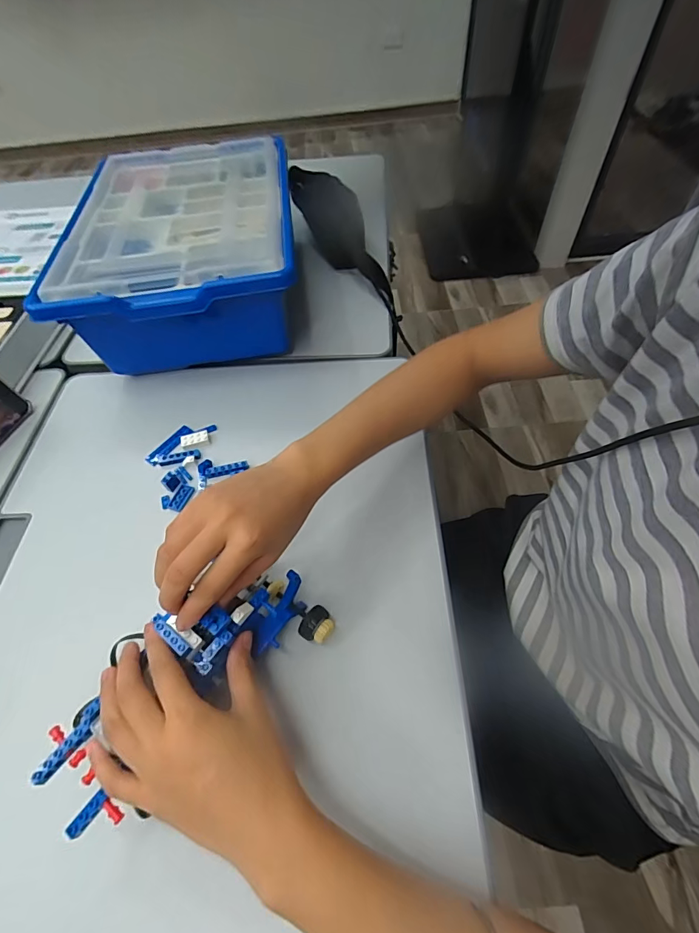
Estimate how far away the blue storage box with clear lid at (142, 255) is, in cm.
59.7
